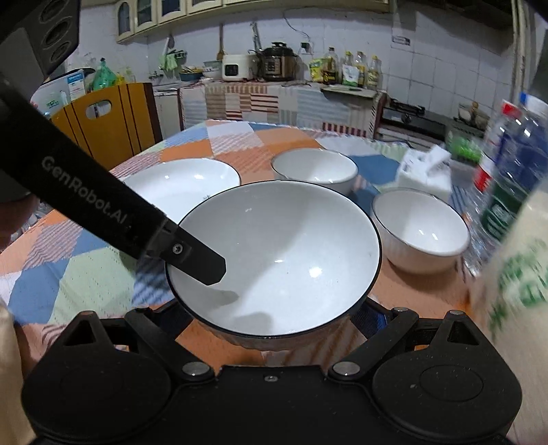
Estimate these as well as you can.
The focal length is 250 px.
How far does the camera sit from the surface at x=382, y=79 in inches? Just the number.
51.7
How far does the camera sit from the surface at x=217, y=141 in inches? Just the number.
23.2
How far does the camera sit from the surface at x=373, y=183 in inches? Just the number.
16.2
